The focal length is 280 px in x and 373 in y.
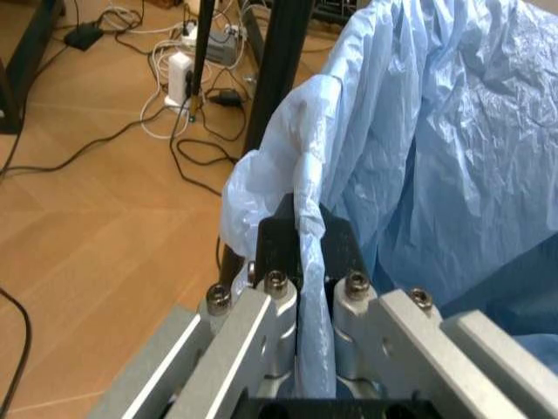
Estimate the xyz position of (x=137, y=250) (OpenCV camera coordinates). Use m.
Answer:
(-0.397, 0.080, 0.792)

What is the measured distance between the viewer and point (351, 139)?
15.0cm

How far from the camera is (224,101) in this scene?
129.1 cm

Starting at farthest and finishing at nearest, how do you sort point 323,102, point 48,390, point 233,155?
point 233,155, point 48,390, point 323,102

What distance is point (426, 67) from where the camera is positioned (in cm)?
14.8

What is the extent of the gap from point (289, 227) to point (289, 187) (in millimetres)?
33

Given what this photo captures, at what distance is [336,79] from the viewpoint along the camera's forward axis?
0.114 meters

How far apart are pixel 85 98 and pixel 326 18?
5.189ft

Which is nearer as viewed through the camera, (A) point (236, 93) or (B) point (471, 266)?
(B) point (471, 266)

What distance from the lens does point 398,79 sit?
14.3 cm

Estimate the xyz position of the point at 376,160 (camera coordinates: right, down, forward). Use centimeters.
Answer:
(5.7, -2.3, 16.2)

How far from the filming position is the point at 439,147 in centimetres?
16.0

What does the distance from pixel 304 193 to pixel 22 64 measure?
132.7 cm

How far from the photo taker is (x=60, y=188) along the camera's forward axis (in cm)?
83.7

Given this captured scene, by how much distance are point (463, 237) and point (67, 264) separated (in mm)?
863

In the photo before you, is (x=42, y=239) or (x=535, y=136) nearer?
(x=535, y=136)

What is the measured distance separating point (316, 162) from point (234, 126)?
116.7cm

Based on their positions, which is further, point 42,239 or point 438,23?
point 42,239

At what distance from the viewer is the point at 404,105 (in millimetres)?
148

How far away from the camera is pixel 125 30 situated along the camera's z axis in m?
1.408

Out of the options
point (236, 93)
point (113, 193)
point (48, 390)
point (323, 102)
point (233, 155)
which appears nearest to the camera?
point (323, 102)

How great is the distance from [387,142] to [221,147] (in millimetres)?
1021

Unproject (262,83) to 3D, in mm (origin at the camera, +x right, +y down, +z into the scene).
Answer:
(-19, -125, 361)
